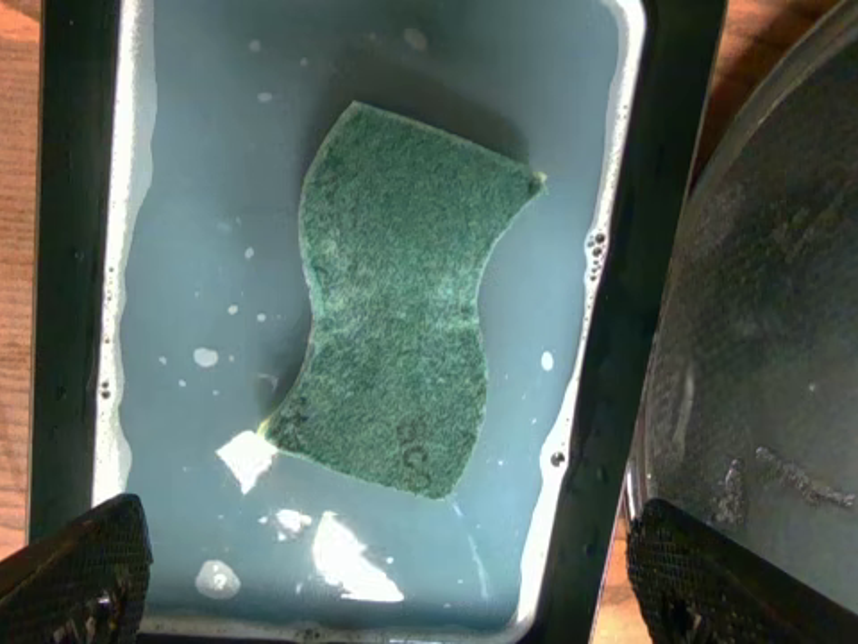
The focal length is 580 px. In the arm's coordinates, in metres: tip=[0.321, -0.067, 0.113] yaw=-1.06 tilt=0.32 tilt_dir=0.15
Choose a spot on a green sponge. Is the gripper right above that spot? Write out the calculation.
Green sponge: pixel (404, 322)
Spot straight below the gripper: (353, 380)
Error right in the picture ≈ 0.017 m
Error up in the picture ≈ 0.019 m
Picture right, in the arm's axes = (cos(yaw), sin(yaw)) = (cos(-1.06), sin(-1.06)) = (0.489, -0.872)
Picture up, in the arm's axes = (-sin(yaw), cos(yaw)) = (0.872, 0.489)
Move = error right × picture right + error up × picture up = 0.017 × (0.489, -0.872) + 0.019 × (0.872, 0.489) = (0.025, -0.006) m
Goal = tip + move = (0.321, -0.067) + (0.025, -0.006) = (0.346, -0.073) m
Length of the move = √(0.025² + (-0.006)²) = 0.026 m
Lined up (within 0.02 m)? 0.026 ≥ 0.02, so no
